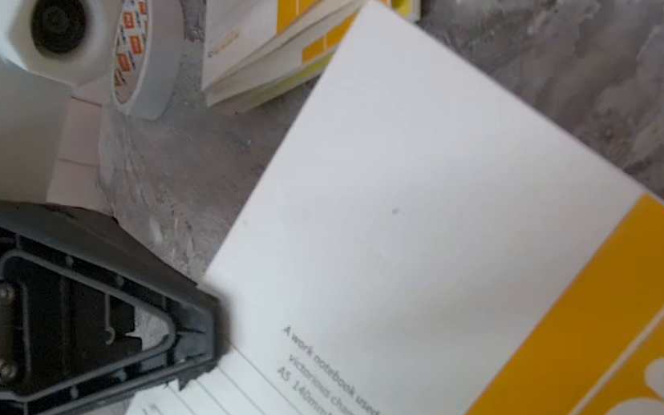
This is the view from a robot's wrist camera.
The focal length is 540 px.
Question: Looking at this photo, what's the depth of point (6, 257) in cm? No need to be exact.
Answer: 16 cm

Question: Looking at this photo, what's the depth of the notebook at (469, 319) in cm? No need to be exact.
Answer: 12 cm

Question: Looking at this photo, what's the depth of point (258, 271) in cm? No need to be exact.
Answer: 15 cm

Question: Looking at this photo, what's the depth of point (338, 155) in cm? No need to be exact.
Answer: 14 cm

Question: Looking at this photo, what's the depth of point (362, 241) in cm? No need to be exact.
Answer: 14 cm

